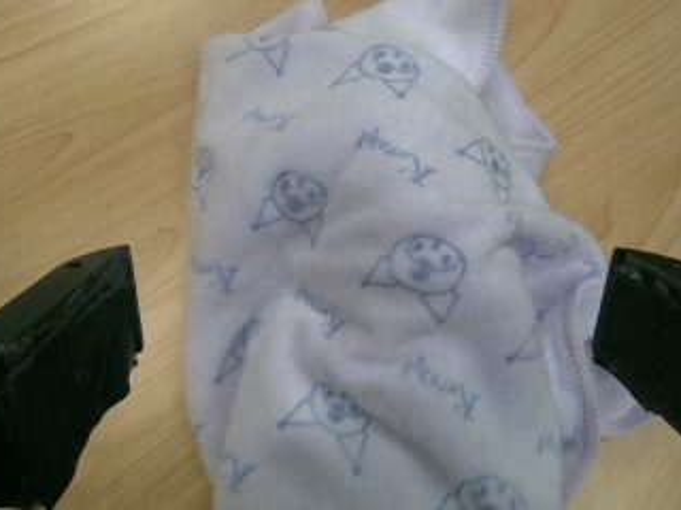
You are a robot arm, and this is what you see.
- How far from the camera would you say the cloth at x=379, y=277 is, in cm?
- 13.5cm from the camera.
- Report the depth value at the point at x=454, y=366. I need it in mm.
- Roughly 139mm from the viewpoint.
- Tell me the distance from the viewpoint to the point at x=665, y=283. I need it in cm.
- It's about 7.6cm away.
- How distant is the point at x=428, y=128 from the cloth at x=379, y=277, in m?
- 0.049m
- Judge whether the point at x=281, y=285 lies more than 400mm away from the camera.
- No.
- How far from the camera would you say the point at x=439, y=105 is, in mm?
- Its depth is about 151mm.
